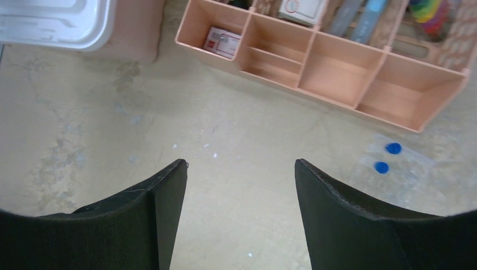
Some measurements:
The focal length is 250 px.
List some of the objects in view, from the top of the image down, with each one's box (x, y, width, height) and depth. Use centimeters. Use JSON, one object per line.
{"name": "white plastic lid", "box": [0, 0, 116, 51], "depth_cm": 26.4}
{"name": "blue tube", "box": [351, 0, 37, 44], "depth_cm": 32.8}
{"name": "pink compartment organizer", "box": [176, 0, 301, 132], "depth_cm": 31.3}
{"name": "pink container", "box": [88, 0, 76, 63], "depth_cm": 33.0}
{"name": "small white box", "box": [203, 27, 38, 32], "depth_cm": 37.2}
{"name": "clear plastic bag", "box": [350, 134, 86, 74], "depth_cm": 34.1}
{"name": "blue round object", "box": [385, 142, 17, 13], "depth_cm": 33.7}
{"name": "blue round object", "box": [374, 161, 15, 13], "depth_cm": 34.2}

